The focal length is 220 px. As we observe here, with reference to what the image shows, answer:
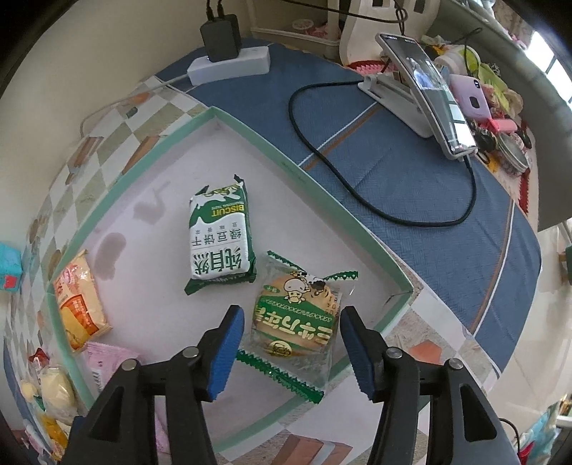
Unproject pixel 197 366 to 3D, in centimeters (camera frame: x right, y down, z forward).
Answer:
(-3.3, 4.1, 6.6)

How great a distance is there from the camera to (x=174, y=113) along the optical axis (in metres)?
0.21

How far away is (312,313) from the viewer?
0.391 feet

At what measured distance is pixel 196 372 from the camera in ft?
0.21

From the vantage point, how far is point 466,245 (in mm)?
154

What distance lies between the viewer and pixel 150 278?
15.8cm

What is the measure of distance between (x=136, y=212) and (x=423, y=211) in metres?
0.27

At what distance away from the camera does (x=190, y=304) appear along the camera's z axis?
152mm

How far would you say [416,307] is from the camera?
0.14 m

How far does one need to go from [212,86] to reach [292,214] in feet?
0.76

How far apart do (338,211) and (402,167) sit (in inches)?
3.83

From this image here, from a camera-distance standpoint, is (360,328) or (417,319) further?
(417,319)

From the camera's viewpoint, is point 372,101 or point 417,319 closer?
point 417,319

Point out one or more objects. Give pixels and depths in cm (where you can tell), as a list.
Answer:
- clear green-edged cookie pack (296, 322)
- power strip (228, 64)
- green biscuit pack (219, 236): 13.6 cm

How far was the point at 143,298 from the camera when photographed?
15.4cm

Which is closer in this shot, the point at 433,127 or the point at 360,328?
the point at 360,328

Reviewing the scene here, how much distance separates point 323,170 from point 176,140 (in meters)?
0.14

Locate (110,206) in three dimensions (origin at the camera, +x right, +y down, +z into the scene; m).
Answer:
(-0.180, -0.045, 0.162)
